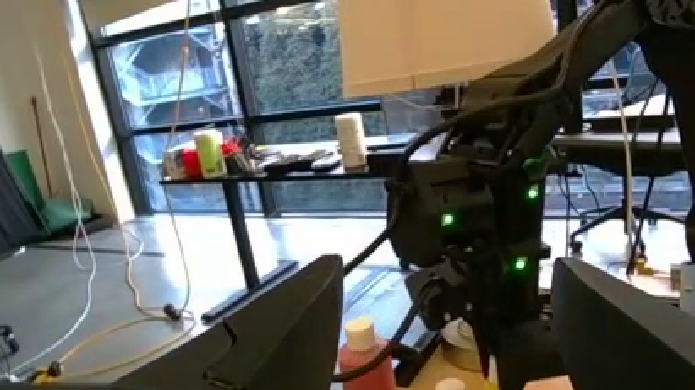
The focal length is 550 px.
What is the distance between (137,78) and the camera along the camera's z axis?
4907mm

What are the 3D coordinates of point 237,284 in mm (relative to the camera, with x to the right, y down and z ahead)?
(-653, 538, 3376)

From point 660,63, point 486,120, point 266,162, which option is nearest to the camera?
point 486,120

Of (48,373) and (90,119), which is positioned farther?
(90,119)

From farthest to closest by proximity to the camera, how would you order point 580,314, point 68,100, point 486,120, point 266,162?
point 68,100 > point 266,162 > point 486,120 > point 580,314

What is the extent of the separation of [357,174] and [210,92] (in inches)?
108.40

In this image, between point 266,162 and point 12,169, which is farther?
point 12,169

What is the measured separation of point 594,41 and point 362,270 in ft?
9.443

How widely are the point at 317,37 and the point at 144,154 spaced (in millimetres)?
2089

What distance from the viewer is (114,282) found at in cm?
376.4

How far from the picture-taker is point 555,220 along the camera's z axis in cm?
330.1

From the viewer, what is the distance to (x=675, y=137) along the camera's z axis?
1.048 metres

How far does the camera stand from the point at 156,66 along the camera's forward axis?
477.8 cm

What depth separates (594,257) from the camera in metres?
2.700

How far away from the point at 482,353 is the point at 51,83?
510.4cm

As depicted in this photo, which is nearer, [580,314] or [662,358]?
[662,358]

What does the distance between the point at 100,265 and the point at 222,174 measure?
2068mm

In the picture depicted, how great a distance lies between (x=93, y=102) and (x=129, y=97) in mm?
290

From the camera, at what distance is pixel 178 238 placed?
14.650 feet

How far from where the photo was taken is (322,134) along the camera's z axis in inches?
164.53

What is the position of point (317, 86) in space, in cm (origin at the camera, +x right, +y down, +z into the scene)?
(-21.9, -80.9, 411.0)

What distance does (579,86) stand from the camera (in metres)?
0.431

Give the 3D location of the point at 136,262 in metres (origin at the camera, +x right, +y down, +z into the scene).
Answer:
(-1.521, 0.488, 4.116)
